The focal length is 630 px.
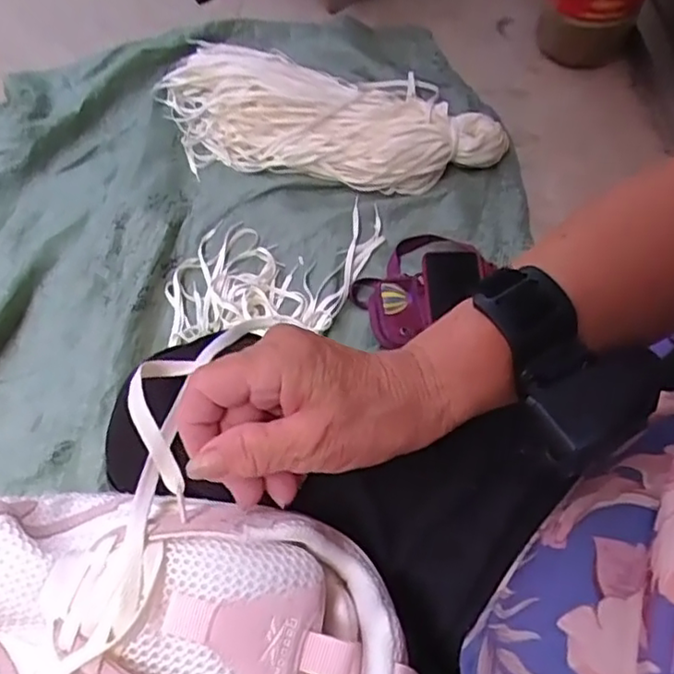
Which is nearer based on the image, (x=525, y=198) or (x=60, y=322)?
(x=60, y=322)

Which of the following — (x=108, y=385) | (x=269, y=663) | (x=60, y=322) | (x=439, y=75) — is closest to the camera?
(x=269, y=663)

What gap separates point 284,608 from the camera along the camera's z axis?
26.6 cm

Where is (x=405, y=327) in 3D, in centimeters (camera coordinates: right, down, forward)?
(9.1, -1.3, 84.0)

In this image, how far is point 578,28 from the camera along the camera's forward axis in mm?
1083

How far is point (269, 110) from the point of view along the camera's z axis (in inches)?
39.45

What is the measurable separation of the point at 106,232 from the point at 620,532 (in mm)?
825

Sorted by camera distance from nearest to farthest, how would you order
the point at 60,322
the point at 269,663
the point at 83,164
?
the point at 269,663
the point at 60,322
the point at 83,164

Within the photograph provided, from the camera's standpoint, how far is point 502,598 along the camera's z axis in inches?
12.62

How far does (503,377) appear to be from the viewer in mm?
284

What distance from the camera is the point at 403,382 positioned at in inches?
10.78

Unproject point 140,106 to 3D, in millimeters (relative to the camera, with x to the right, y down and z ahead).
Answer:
(-323, -379, 1041)

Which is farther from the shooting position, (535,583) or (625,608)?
(535,583)

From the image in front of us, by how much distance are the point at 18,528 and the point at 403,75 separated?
1.023 meters

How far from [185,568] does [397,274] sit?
0.670m

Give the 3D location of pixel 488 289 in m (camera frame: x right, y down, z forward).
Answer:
(0.071, -0.022, 0.295)

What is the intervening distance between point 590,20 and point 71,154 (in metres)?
0.871

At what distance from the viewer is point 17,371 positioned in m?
0.838

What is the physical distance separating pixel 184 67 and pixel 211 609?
1.014m

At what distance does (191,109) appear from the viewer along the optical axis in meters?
1.035

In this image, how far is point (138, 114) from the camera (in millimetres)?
1032

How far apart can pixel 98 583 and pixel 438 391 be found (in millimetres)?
164

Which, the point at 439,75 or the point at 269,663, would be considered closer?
the point at 269,663
